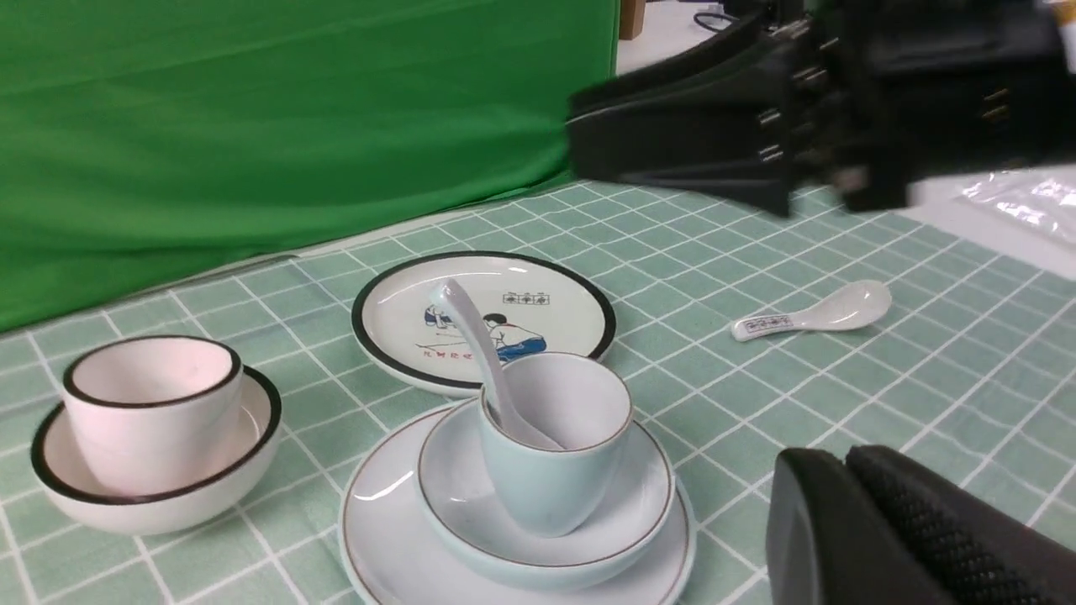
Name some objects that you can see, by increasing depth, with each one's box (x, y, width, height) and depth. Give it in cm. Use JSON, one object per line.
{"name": "white spoon", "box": [430, 278, 133, 172], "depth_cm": 32.6}
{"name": "white cup with black rim", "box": [62, 335, 181, 161], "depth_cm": 33.7}
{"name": "white bowl with black rim", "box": [31, 368, 251, 167], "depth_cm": 35.7}
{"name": "light blue cup", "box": [479, 352, 153, 186], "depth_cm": 38.8}
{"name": "white bowl with black rim", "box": [415, 400, 262, 192], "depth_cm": 40.6}
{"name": "white plate with black rim", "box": [351, 251, 265, 146], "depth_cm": 59.8}
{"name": "white spoon", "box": [731, 280, 161, 62], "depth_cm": 62.6}

